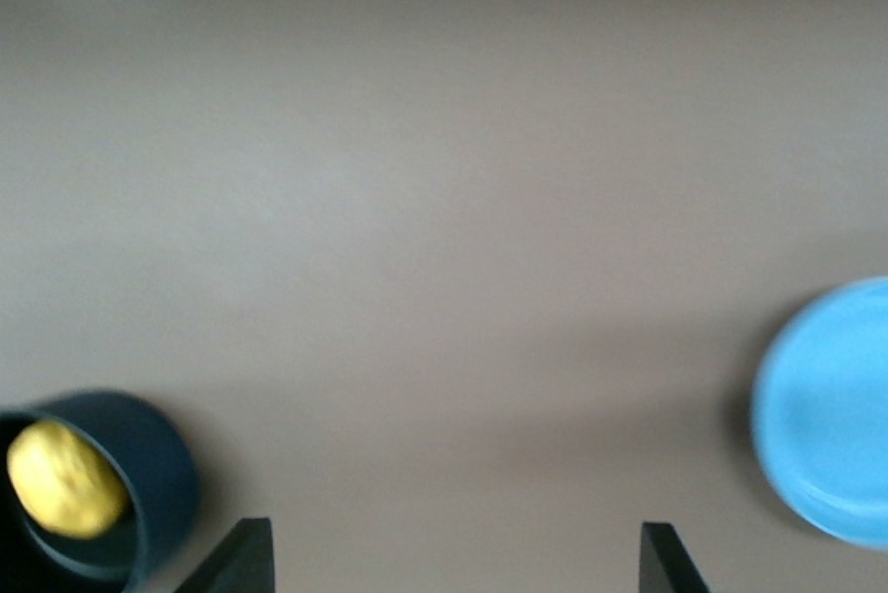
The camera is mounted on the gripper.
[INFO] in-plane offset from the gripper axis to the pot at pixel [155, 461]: 0.24 metres to the left; 0.08 metres down.
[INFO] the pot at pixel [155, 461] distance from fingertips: 0.38 metres.
